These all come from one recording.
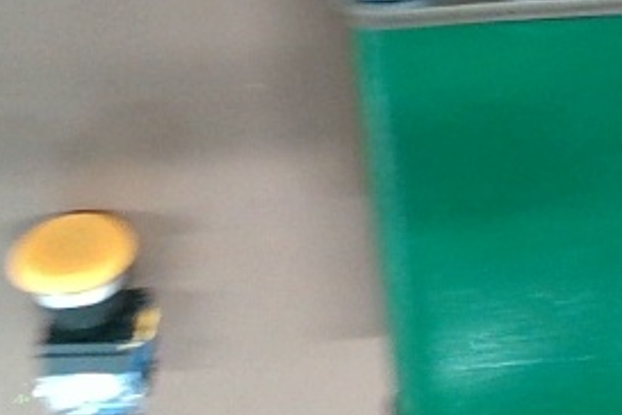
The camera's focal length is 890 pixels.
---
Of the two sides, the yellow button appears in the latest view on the left.
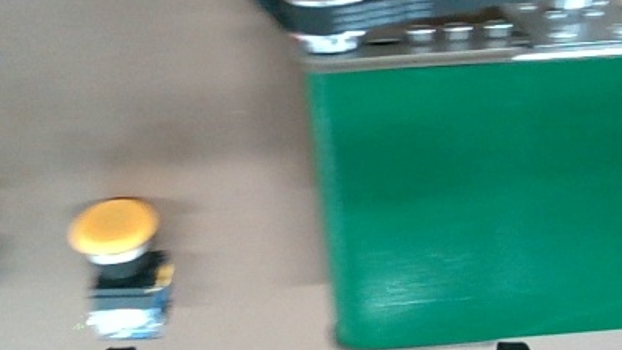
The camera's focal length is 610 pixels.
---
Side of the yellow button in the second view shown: left.
